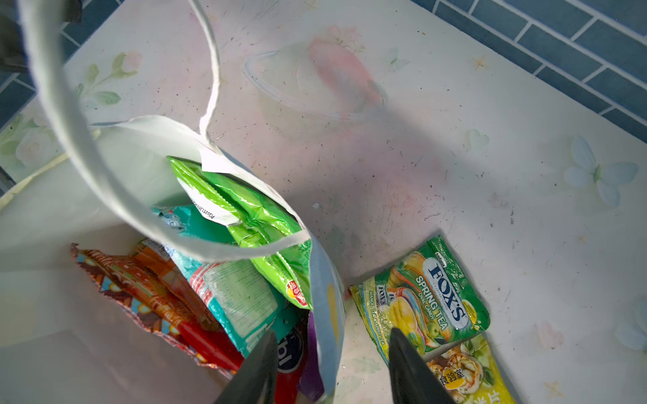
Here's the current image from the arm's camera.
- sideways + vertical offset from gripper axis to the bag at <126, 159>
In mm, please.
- Left by 136 millimeters, up by 48 millimeters
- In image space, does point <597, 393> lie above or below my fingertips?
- Below
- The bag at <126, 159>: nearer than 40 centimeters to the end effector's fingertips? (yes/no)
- Yes
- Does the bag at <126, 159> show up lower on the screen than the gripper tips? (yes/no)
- No
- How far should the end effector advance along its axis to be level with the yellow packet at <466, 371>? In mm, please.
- ~122 millimeters
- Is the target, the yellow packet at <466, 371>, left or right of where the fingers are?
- Right
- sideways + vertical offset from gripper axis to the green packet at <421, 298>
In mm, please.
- Right by 131 millimeters, down by 158 millimeters
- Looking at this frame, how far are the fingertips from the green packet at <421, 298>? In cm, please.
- ~26.8 centimeters
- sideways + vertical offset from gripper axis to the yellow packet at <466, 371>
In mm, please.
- Right by 187 millimeters, down by 230 millimeters
